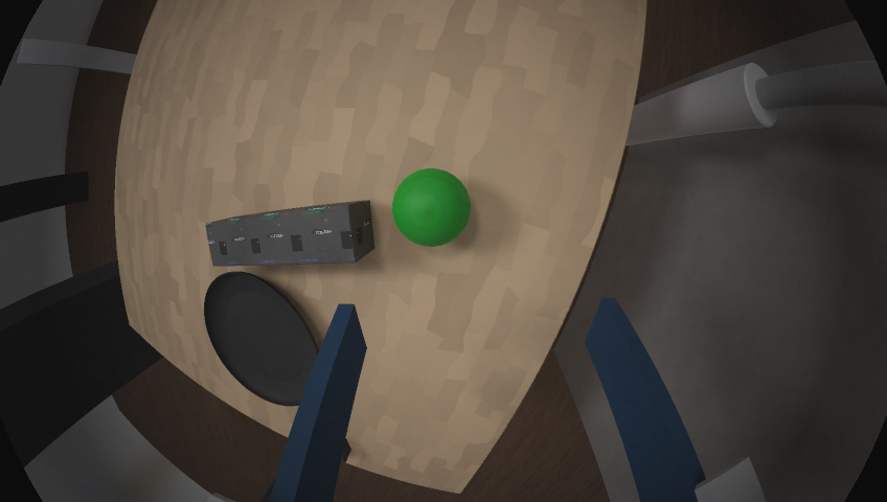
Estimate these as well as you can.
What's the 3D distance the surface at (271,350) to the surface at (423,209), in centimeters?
31.1
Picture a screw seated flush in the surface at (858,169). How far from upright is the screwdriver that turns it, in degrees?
90
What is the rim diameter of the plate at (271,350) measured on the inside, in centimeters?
20.7
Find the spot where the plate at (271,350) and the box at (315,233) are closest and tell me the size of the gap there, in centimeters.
1.6
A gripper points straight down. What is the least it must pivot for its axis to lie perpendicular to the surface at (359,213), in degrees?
90
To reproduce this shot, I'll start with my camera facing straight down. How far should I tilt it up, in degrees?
15
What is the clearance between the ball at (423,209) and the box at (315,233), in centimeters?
3.3
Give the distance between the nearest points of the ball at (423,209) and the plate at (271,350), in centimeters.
16.5
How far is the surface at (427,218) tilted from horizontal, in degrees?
9
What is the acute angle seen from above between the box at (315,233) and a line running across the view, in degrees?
4
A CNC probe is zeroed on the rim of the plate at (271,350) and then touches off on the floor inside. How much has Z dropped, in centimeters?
2.0
